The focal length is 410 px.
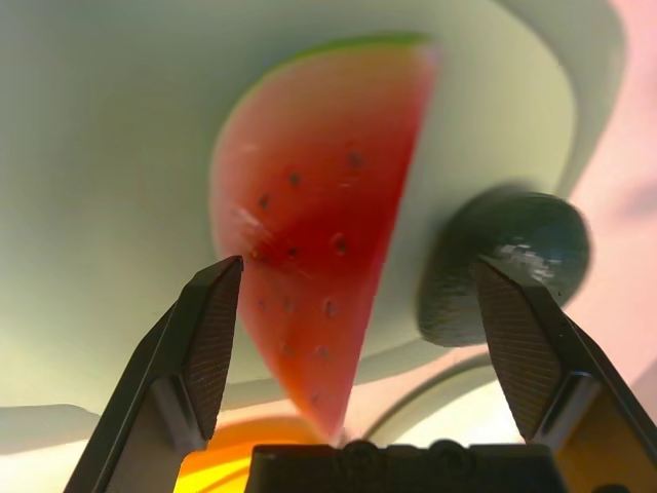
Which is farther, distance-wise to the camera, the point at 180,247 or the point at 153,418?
the point at 180,247

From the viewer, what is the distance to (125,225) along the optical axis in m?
0.133

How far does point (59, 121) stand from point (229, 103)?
0.048 metres

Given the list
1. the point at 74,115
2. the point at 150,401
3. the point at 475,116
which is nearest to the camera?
the point at 150,401

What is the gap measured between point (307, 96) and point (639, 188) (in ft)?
0.751

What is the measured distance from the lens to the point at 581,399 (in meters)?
0.076

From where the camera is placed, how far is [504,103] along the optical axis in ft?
0.551

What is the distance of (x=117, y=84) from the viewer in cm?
11.2

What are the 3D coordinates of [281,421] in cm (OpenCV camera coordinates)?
(-2.3, 9.9, 22.8)

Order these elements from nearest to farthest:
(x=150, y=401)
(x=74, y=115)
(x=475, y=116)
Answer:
1. (x=150, y=401)
2. (x=74, y=115)
3. (x=475, y=116)

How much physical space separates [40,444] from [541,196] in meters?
0.240

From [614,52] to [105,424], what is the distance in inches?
9.04

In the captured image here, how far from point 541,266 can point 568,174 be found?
70 mm

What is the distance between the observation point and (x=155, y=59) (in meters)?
0.112

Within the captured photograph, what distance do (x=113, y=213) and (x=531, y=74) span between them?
169 mm

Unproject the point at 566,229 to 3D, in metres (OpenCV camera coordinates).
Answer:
(0.104, -0.007, 0.172)

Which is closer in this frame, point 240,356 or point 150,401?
point 150,401

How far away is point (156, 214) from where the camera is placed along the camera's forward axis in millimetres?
136

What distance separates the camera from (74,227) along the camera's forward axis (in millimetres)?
127

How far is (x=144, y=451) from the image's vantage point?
0.074 metres

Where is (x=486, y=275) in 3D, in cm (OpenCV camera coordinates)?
(4.8, 0.9, 11.8)

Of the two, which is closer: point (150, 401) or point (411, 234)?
point (150, 401)

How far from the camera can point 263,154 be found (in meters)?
0.127
